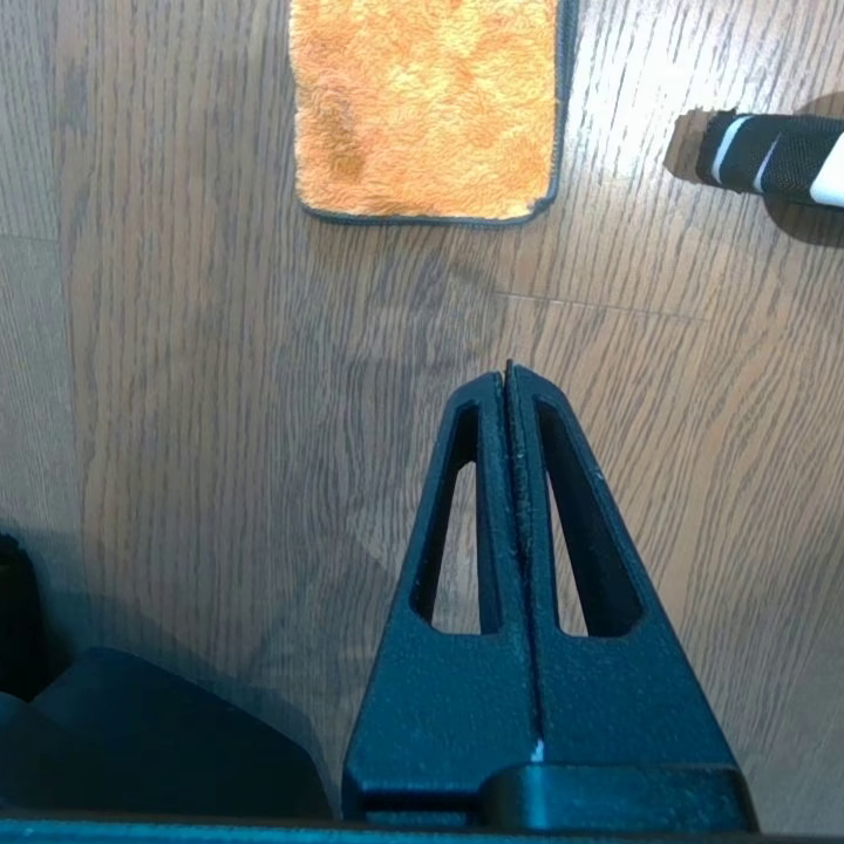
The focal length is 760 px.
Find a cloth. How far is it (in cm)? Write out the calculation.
Position in the image: (426, 104)
Endpoints: (295, 112), (565, 112)
Size in the image = 565 - 295 = 270 px
Actual size: about 14.1 cm
Depth = focal length * actual size / size in the image = 760 * 14.1 / 270 = 39.7 cm
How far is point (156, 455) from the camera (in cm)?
48.0
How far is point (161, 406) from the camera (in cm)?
46.7
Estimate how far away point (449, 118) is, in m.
0.392
